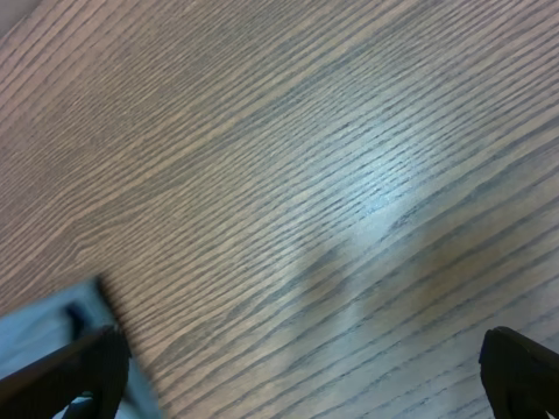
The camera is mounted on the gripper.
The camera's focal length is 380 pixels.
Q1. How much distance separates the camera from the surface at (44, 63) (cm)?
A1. 27.3 cm

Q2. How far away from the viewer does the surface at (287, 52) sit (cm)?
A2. 21.4 cm

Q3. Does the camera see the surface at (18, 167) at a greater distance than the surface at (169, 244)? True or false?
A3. true

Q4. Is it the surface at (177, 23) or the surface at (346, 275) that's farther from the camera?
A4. the surface at (177, 23)

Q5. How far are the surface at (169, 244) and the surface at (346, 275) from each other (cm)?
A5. 11.0 cm

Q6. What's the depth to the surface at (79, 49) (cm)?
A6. 26.3 cm

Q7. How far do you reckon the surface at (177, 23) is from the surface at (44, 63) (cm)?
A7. 10.7 cm

